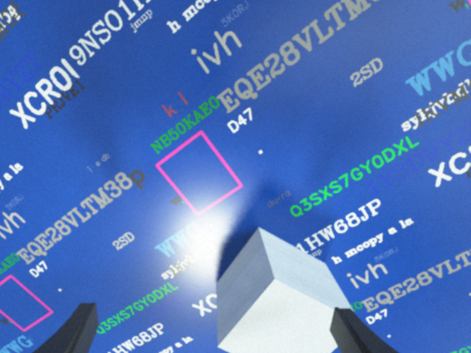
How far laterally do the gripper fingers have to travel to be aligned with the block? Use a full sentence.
Measured left/right from the fingertips, the block sits 3.2 centimeters to the right.

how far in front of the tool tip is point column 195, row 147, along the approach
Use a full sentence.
The forward offset of point column 195, row 147 from the gripper's fingertips along the tool axis is 6.7 centimeters.

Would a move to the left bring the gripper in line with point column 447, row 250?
no

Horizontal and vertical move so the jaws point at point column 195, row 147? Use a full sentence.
Pointing the fingers straight at point column 195, row 147 calls for a shift of 0.9 centimeters to the left and 6.2 centimeters up.

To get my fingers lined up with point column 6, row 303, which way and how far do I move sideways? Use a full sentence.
Compared with the fingertips, point column 6, row 303 sits off to the side by 15.1 centimeters to the left.

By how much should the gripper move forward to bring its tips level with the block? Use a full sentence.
Along where the gripper points, the separation between its tips and the block is 1.4 centimeters.

